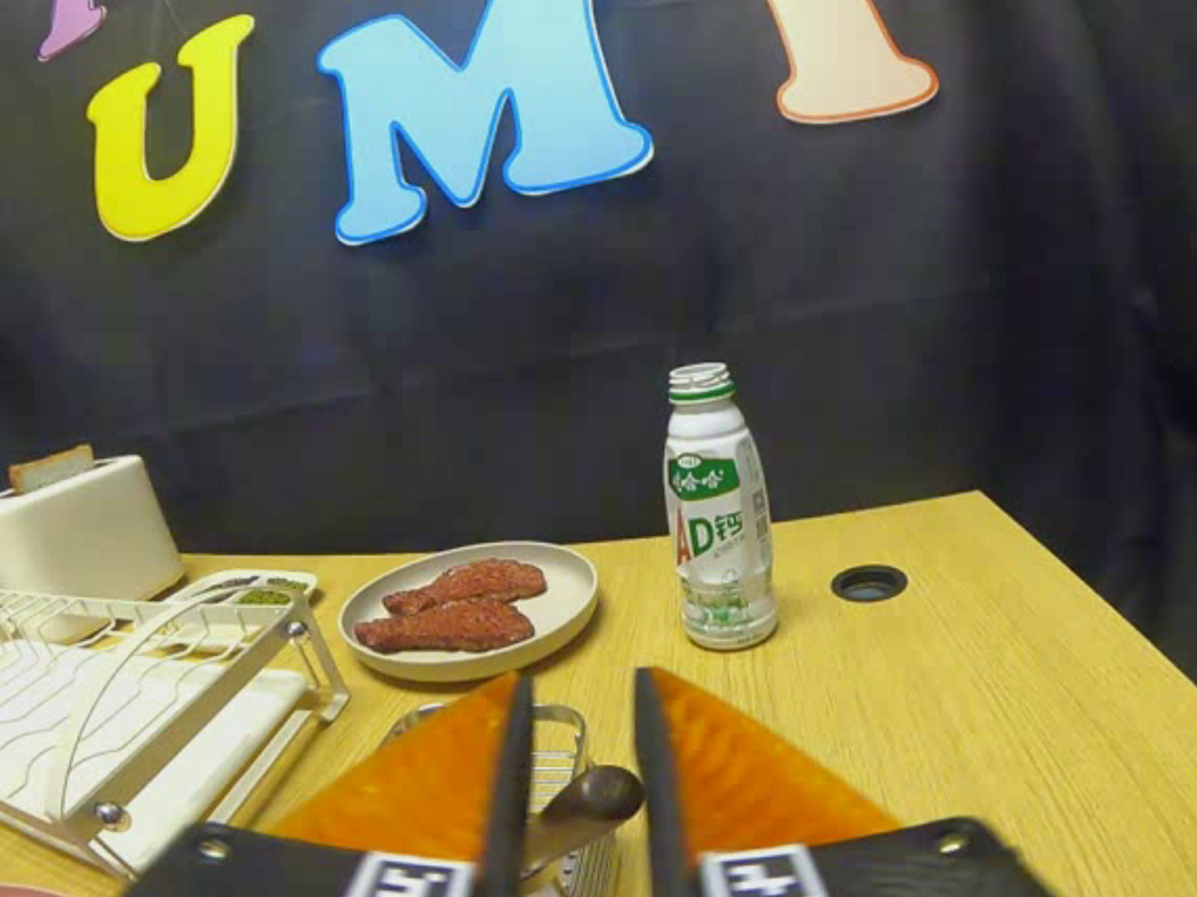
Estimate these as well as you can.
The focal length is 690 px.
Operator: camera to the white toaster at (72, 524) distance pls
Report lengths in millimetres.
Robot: 517
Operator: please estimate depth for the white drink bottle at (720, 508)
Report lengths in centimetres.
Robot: 38.6
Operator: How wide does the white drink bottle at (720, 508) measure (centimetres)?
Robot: 6.1
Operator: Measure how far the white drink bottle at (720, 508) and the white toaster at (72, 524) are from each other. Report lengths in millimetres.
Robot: 591
